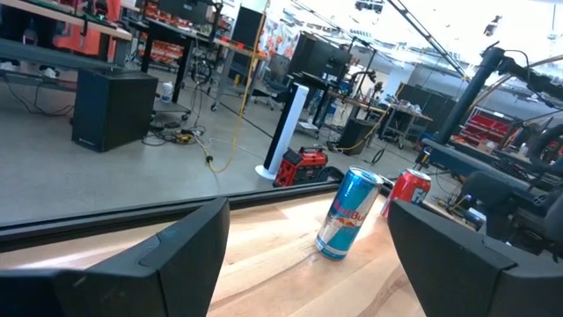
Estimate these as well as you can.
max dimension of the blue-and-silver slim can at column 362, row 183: 0.139 m
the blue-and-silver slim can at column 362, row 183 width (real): 0.049 m
